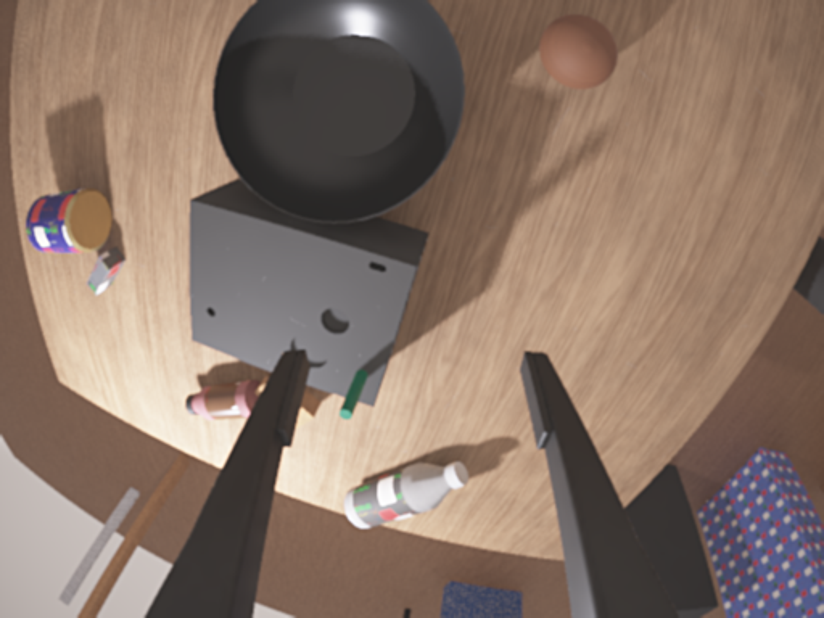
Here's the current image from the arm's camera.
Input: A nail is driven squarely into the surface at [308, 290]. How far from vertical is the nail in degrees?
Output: 0
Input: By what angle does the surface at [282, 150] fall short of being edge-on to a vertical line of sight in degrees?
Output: 47
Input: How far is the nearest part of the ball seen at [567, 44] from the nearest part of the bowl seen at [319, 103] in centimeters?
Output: 6
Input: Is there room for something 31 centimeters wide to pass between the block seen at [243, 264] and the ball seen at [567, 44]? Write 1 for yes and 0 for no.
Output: 0
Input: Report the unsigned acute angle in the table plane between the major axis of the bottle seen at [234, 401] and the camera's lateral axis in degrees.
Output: 17
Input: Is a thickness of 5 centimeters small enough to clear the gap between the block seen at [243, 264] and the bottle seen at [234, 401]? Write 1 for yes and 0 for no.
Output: 1
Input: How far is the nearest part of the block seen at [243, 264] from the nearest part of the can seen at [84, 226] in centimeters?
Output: 17
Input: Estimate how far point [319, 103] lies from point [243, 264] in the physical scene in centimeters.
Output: 14
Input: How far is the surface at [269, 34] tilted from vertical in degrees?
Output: 35
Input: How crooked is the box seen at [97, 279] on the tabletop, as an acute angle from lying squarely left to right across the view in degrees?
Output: 38
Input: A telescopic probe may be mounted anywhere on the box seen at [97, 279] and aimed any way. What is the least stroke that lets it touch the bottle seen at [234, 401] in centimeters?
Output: 18
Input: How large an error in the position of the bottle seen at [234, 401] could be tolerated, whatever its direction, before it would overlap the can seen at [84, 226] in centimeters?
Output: 22
